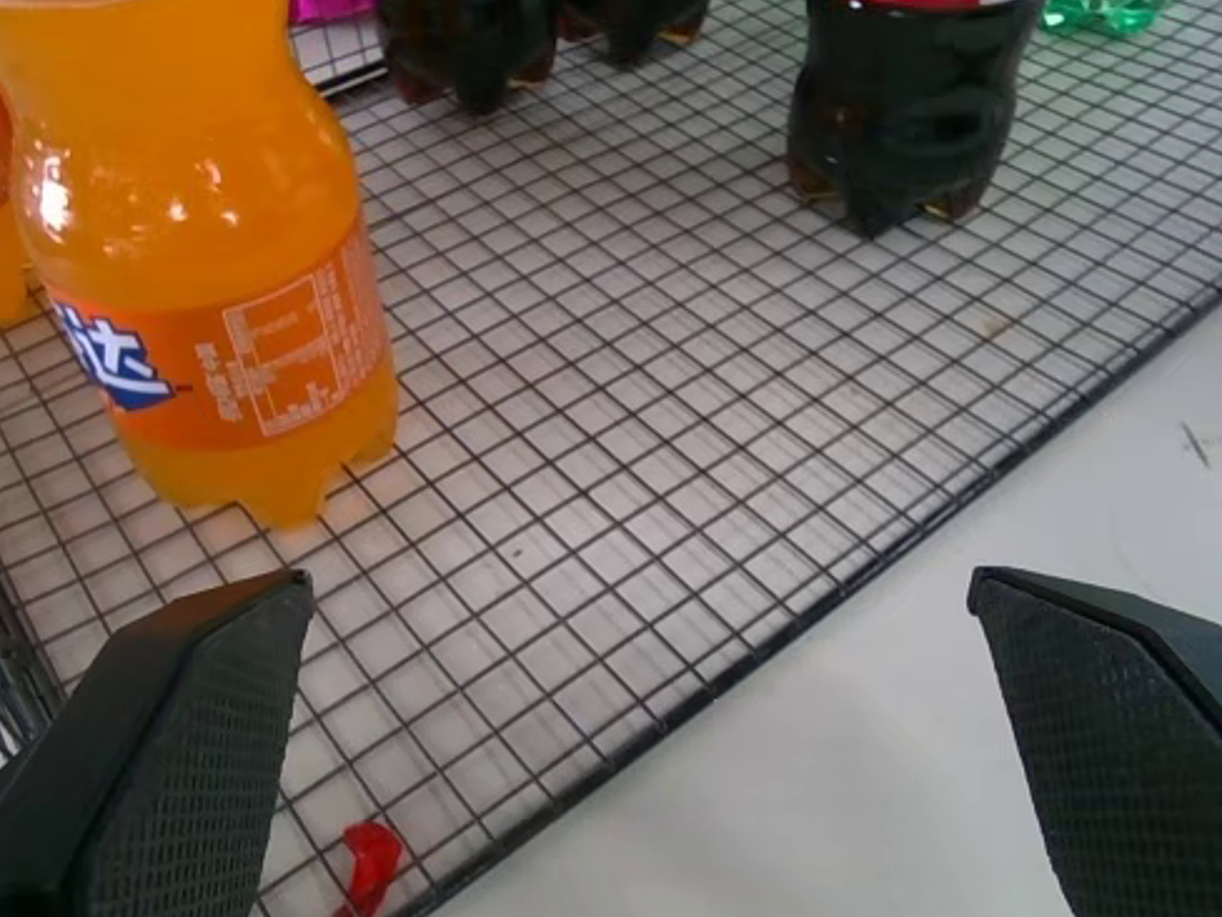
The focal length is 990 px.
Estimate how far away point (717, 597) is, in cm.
21.0
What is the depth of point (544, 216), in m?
0.305
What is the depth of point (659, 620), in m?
0.207
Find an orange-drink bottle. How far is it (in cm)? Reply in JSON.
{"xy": [194, 224], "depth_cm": 17.0}
